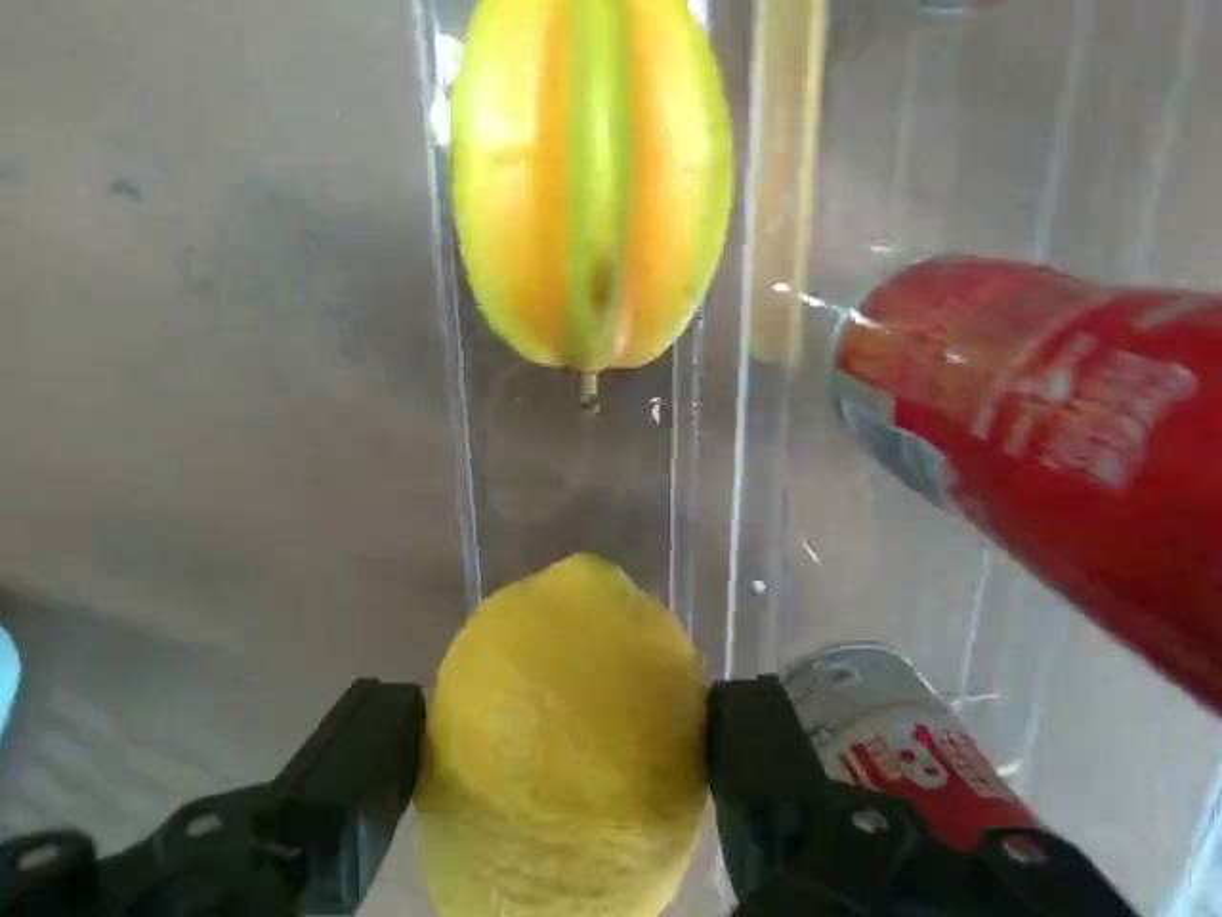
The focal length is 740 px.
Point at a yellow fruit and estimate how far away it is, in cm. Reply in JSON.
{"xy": [562, 791], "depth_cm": 11.6}
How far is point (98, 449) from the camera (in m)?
0.23
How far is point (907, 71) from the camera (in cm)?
22.8
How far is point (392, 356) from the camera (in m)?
0.24
